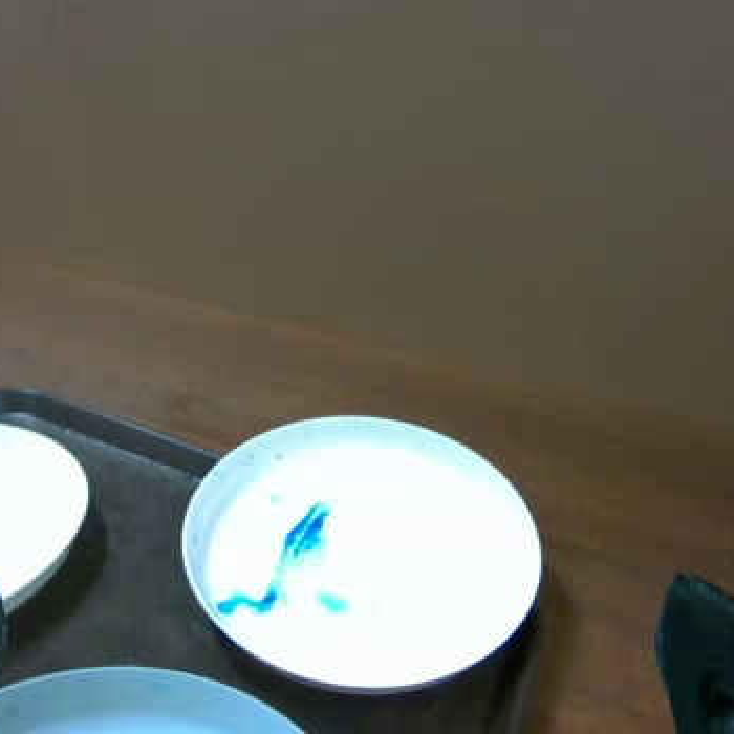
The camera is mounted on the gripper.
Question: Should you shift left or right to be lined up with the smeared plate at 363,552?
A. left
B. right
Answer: B

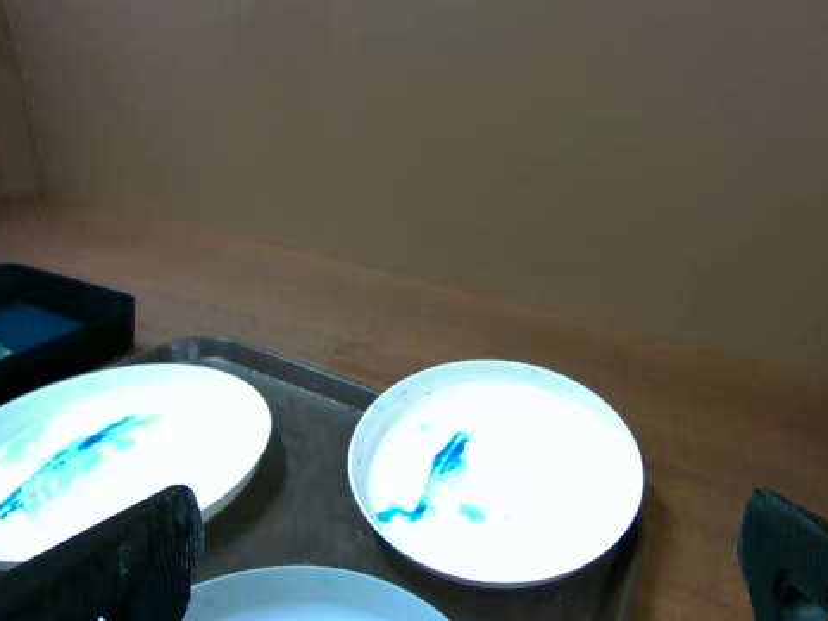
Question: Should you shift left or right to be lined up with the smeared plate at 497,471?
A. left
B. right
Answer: B

